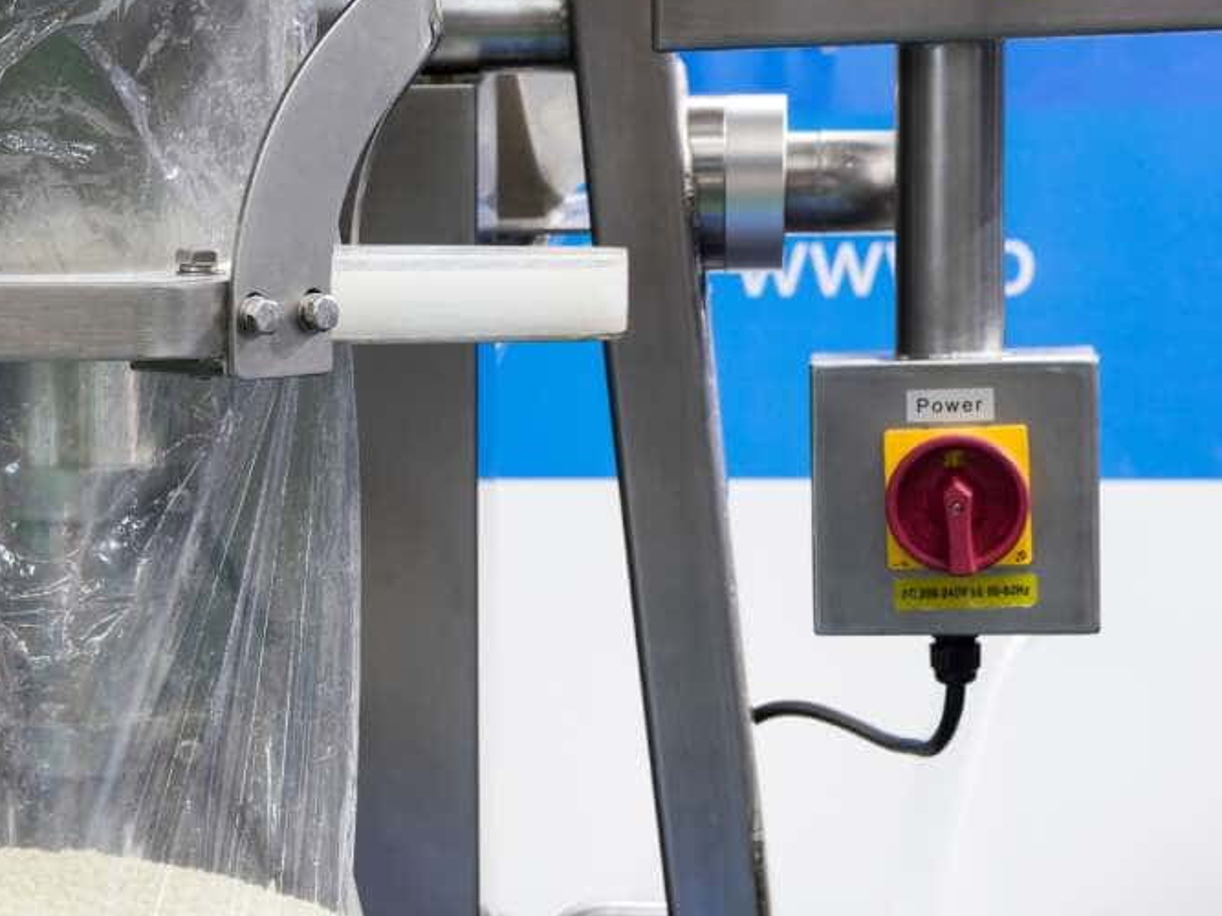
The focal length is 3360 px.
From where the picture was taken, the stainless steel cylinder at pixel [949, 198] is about 60.1 in away.
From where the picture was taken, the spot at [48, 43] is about 52.3 in away.
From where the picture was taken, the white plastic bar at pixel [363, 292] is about 51.0 in away.
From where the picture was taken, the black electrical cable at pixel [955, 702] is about 65.5 in away.
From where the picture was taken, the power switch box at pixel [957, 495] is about 61.0 in away.
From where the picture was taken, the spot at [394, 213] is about 61.4 in away.
